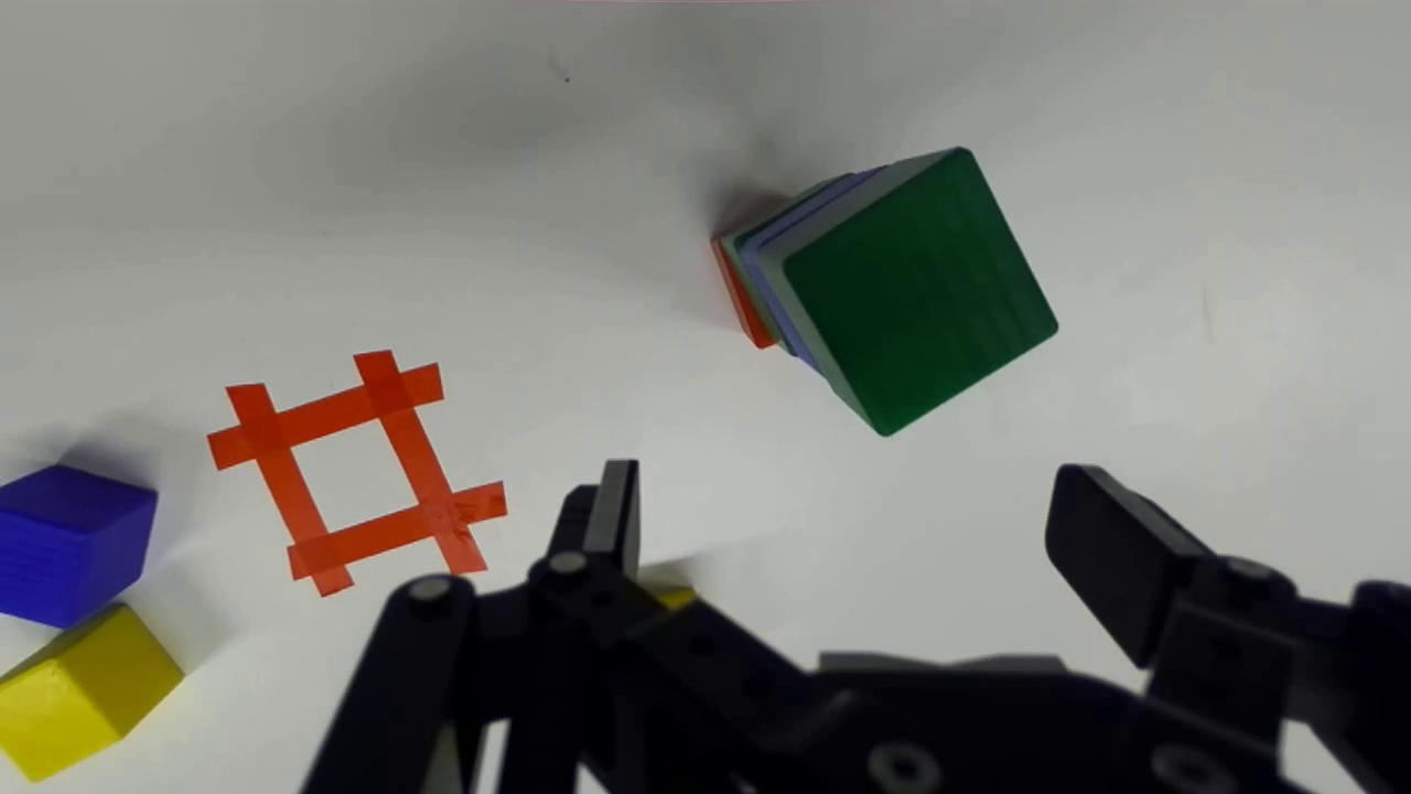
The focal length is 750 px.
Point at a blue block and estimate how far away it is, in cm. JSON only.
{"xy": [71, 547], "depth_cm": 32.7}
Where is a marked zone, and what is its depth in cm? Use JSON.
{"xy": [332, 415], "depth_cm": 37.2}
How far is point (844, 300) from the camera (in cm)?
17.1
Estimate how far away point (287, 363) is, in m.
0.365
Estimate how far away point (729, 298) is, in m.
0.372
